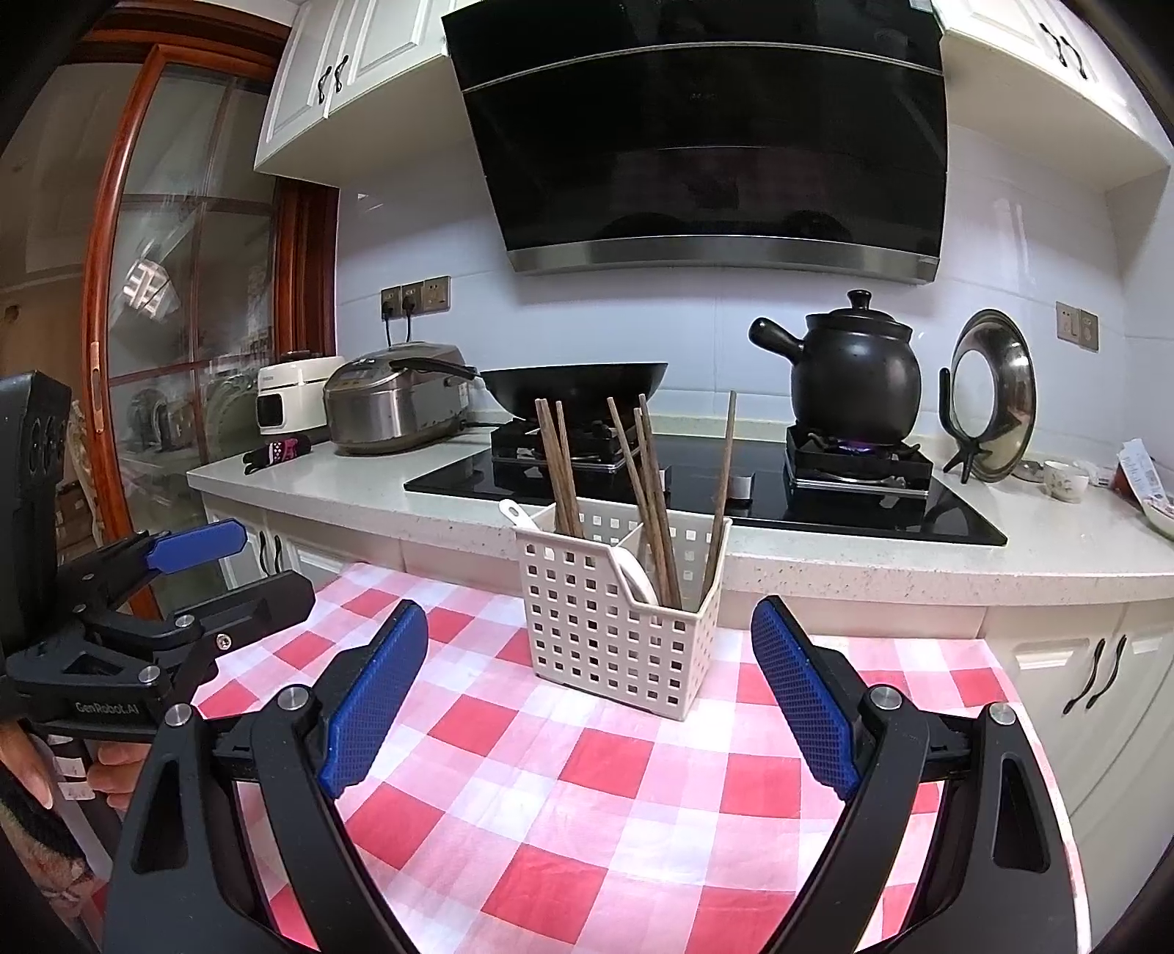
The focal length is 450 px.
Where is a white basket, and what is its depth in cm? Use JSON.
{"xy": [601, 641], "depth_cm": 32.9}
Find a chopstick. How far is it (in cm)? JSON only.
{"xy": [727, 452], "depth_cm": 34.2}
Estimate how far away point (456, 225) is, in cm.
102.2
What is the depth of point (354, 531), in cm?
60.2
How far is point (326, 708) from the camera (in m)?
0.068
